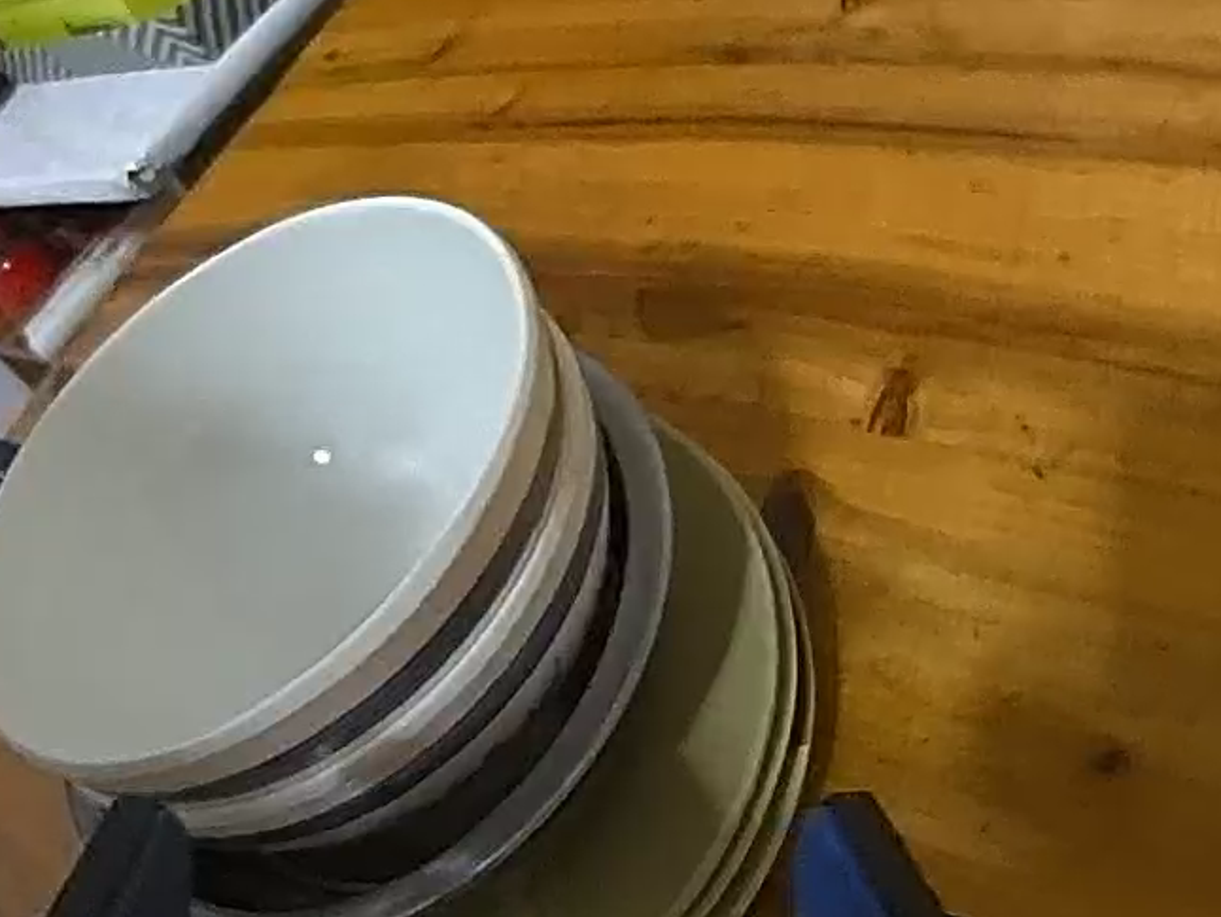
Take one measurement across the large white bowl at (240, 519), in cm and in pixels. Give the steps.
Real size ≈ 10.6 cm
Edge pixels: (12, 745), (507, 250)
Size in pixels = √((507 − 12)² + (745 − 250)²) = 700 px
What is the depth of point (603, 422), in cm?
19.1
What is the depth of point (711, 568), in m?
0.201
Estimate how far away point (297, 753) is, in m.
0.148
